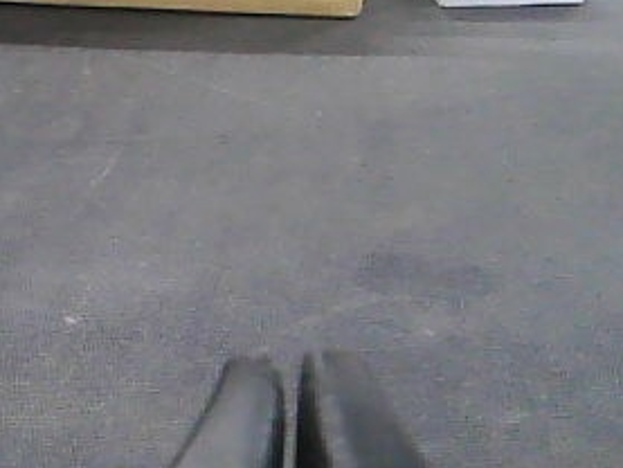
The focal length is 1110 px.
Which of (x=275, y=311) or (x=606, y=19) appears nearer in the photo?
(x=275, y=311)

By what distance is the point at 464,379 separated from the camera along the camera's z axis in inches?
18.07

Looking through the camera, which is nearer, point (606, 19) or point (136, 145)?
point (136, 145)

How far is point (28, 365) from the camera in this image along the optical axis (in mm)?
463

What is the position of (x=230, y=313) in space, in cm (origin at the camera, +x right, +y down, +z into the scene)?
(-3.7, 3.6, 50.6)

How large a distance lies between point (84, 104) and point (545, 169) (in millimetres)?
317

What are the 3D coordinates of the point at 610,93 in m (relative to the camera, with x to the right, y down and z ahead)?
(0.215, -0.102, 0.801)

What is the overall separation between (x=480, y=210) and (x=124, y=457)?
0.901 ft

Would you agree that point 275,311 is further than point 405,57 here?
No

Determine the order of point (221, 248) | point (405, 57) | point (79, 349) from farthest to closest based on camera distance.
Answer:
point (405, 57) > point (221, 248) > point (79, 349)

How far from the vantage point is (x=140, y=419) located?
0.431 metres

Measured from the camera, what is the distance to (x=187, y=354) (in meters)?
0.473

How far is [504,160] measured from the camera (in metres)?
0.681

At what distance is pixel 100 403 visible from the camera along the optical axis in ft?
1.444

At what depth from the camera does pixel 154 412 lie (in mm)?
434

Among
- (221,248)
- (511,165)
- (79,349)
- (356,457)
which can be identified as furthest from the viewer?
(511,165)

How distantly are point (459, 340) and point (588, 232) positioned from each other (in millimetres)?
135

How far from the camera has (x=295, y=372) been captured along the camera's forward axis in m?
0.460

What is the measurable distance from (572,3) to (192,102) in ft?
1.444

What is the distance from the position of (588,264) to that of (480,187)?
0.334ft

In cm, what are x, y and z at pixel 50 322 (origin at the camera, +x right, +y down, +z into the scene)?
(-11.5, 3.9, 49.4)

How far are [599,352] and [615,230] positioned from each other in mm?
128

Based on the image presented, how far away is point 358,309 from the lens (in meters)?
0.510
